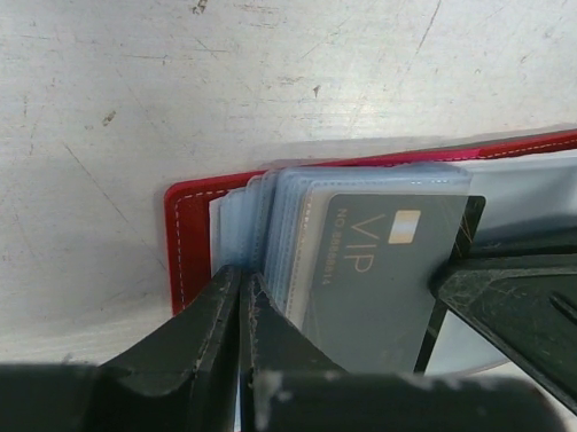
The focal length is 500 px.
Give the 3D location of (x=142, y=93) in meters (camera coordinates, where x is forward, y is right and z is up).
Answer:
(0.117, -0.035, 0.029)

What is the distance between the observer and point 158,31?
0.111 metres

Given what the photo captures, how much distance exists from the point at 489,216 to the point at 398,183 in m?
0.053

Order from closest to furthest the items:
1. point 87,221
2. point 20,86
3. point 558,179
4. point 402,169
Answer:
point 20,86 → point 87,221 → point 402,169 → point 558,179

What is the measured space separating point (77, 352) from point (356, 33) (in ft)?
0.400

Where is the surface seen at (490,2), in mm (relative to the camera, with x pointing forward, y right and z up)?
(144, 57, 60)

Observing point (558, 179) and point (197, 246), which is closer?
point (197, 246)

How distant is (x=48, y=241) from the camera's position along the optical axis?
0.125 meters

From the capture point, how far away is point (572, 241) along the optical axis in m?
0.178

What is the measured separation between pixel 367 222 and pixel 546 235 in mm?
86

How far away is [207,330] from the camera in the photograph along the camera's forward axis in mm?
92

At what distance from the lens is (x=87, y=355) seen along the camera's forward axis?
14.8cm

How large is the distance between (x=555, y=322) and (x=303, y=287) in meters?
0.085

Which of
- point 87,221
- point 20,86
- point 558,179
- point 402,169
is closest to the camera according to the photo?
point 20,86

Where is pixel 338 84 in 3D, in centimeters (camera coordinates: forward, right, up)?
(13.7, 1.4, 3.6)

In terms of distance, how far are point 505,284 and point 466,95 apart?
0.204 feet

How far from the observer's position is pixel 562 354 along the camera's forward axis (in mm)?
167

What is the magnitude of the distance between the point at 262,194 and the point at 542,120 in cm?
10.4

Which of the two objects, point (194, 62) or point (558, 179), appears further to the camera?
point (558, 179)

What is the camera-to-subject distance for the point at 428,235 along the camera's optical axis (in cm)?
16.0

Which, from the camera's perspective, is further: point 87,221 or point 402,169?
point 402,169

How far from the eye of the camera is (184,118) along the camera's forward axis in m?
0.124

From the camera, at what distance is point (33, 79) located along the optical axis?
0.105 metres
